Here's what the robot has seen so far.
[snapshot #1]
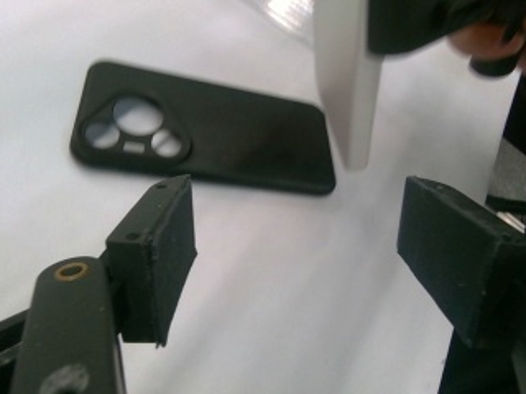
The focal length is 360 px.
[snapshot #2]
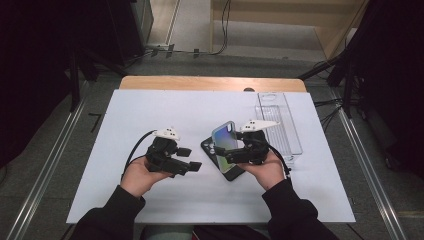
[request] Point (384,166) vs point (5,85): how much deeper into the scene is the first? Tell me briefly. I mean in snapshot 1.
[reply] Behind point (5,85), at a greater camera distance, sits point (384,166), by 0.075 m.
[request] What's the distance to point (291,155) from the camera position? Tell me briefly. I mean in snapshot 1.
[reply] Measured from the camera, point (291,155) is 0.240 m away.
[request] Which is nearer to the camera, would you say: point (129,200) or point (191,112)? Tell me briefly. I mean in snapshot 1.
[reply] Of point (129,200) and point (191,112), the camera is closer to point (129,200).
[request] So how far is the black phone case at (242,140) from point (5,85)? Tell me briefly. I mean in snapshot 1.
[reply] Measured point to point, the black phone case at (242,140) and point (5,85) are 0.141 m apart.
